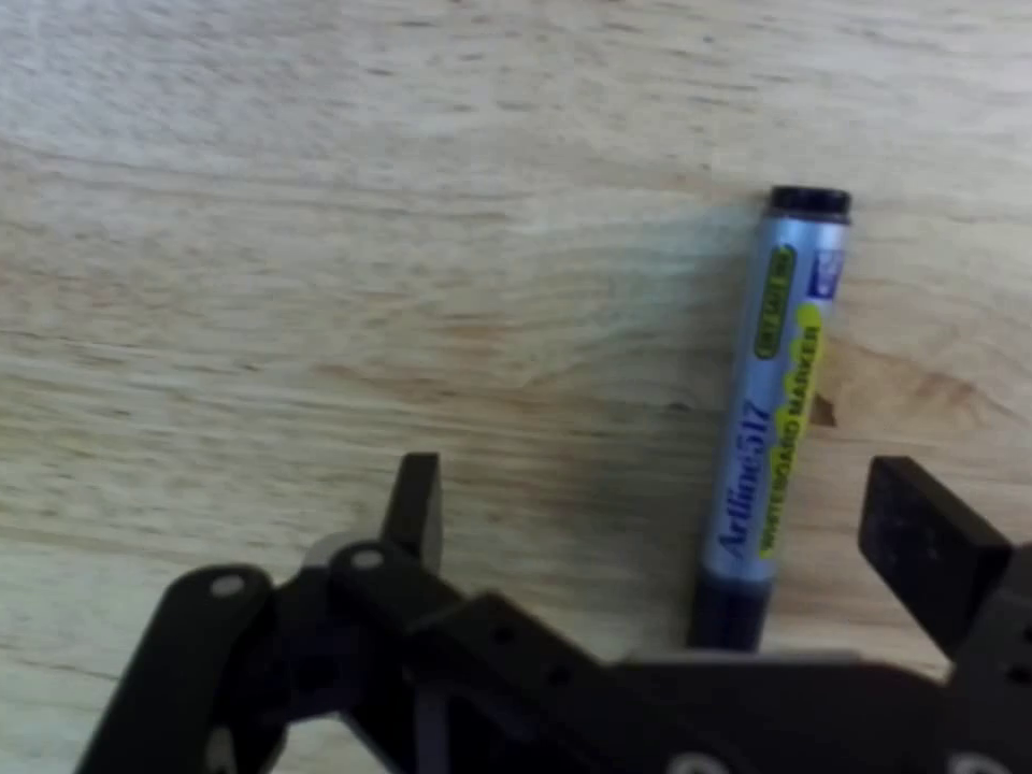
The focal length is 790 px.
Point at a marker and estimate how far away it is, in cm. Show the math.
Pixel: (799, 256)
Edges: (727, 410), (805, 426)
Span in the image = √((805 − 727)² + (426 − 410)²) = 80 px
Actual span ≈ 1.7 cm
Depth = focal length × actual span ÷ span in the image = 790 × 1.7 ÷ 80 = 16.8 cm
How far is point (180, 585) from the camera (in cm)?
10.8
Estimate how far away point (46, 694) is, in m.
0.231
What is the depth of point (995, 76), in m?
0.170
